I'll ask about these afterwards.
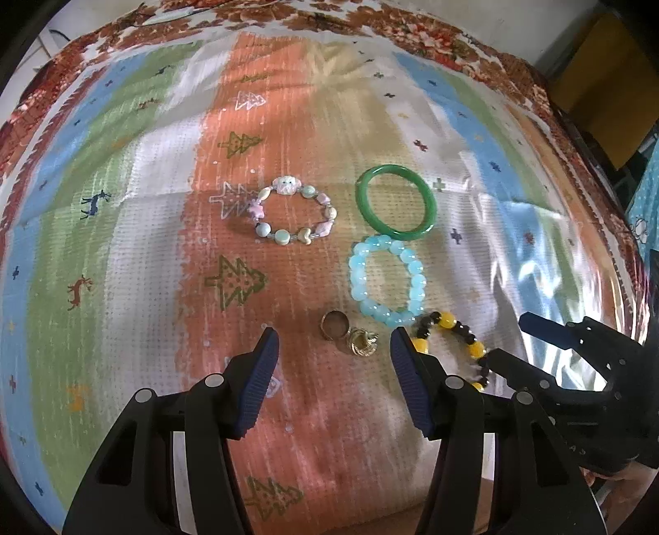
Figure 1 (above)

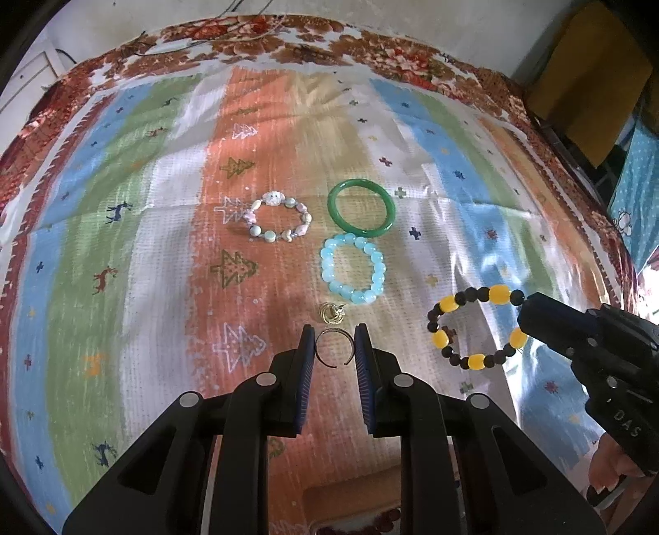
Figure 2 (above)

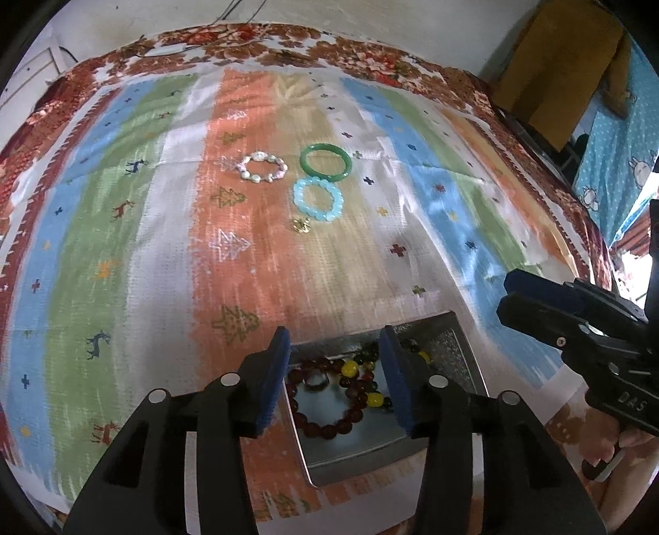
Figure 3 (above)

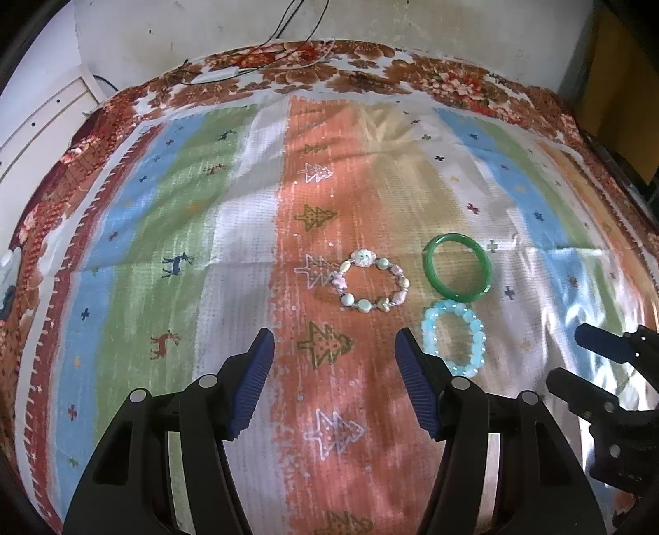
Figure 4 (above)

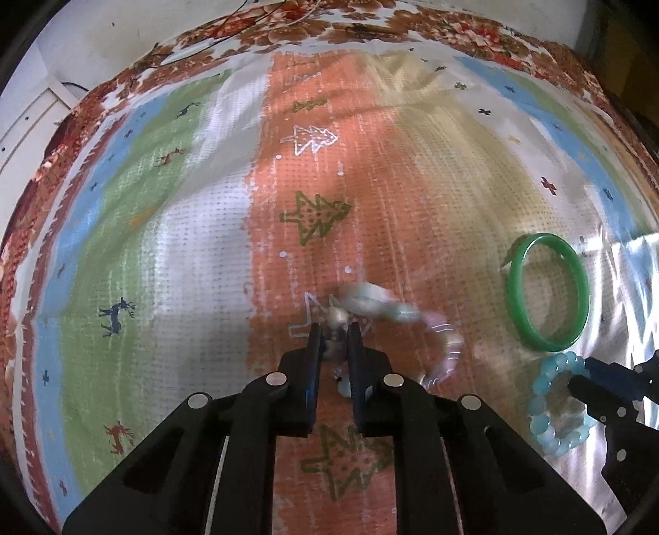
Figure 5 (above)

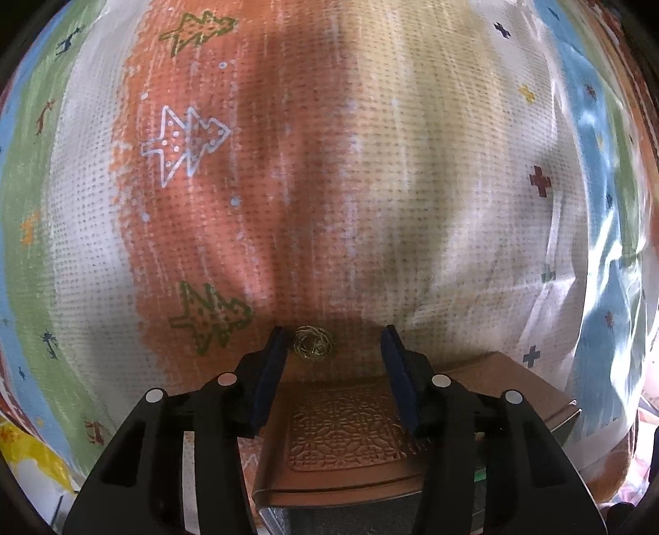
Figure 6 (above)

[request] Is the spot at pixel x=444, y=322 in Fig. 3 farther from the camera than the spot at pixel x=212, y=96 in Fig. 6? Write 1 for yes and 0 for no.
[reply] 1
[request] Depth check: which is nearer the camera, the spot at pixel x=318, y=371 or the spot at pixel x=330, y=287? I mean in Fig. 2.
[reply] the spot at pixel x=318, y=371
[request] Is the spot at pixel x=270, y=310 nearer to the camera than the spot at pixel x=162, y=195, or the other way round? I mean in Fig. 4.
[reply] the spot at pixel x=270, y=310
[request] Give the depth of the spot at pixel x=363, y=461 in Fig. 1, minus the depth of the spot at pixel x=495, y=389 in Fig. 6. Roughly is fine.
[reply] 0.05 m
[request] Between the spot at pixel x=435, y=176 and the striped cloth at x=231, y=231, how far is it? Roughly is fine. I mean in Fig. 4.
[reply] about 0.27 m
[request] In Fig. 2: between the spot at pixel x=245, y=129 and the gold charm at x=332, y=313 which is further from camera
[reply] the spot at pixel x=245, y=129
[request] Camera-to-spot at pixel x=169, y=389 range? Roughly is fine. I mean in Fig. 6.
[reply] about 0.10 m
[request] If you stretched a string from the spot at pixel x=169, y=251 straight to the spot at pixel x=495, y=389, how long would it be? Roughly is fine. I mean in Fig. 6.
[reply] about 0.15 m
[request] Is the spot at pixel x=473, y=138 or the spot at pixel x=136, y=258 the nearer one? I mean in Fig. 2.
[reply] the spot at pixel x=136, y=258
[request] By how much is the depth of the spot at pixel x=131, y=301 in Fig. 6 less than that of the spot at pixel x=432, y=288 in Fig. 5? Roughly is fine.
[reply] 0.04 m
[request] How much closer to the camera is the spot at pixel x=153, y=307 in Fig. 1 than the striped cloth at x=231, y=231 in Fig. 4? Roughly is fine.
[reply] 0.11 m
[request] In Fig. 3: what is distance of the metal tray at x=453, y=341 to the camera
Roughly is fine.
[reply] about 0.18 m
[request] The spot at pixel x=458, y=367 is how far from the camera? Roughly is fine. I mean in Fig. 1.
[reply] about 0.17 m
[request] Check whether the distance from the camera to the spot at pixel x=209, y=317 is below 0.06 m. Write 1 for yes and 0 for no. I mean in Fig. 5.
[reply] 0
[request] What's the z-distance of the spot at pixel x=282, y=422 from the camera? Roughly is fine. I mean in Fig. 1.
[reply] about 0.13 m
